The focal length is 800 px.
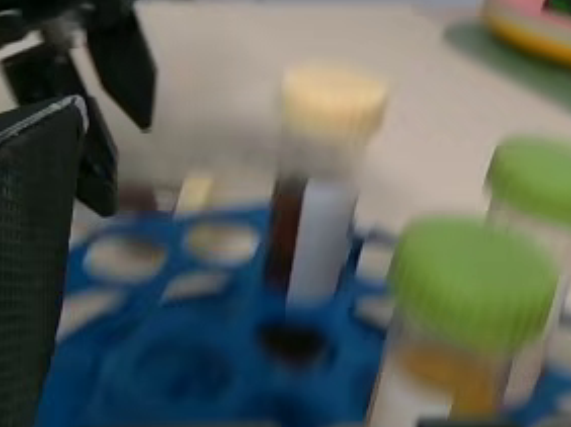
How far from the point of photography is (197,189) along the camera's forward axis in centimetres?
37.4

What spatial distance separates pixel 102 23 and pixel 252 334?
0.140 meters

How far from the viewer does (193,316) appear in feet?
0.844

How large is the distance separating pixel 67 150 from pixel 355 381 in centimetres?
16.2

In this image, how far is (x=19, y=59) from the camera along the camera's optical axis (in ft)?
1.027

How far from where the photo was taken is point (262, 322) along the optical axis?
25.7cm

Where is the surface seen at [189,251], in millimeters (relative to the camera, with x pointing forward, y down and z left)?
(291, 13, 35)

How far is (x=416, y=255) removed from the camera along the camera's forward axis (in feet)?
0.531

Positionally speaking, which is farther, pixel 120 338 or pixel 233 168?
pixel 233 168

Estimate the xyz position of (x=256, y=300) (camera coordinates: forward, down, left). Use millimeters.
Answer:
(268, 28, 10)

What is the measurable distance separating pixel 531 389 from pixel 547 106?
0.373m

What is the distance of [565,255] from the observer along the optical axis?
0.736 ft

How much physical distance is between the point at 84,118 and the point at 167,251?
18.8 centimetres

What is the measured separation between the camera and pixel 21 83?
31.4cm

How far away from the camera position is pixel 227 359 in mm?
239

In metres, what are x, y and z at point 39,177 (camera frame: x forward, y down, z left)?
(0.086, -0.004, 0.027)

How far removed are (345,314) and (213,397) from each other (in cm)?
6.1

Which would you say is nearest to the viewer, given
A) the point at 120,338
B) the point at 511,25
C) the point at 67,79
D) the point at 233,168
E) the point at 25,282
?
the point at 25,282

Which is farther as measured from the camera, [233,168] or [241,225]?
[233,168]

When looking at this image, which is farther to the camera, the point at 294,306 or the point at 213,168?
the point at 213,168

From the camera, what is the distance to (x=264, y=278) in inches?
10.81

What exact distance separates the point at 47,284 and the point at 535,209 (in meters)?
0.153

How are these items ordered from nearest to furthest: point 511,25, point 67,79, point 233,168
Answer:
point 67,79 < point 233,168 < point 511,25
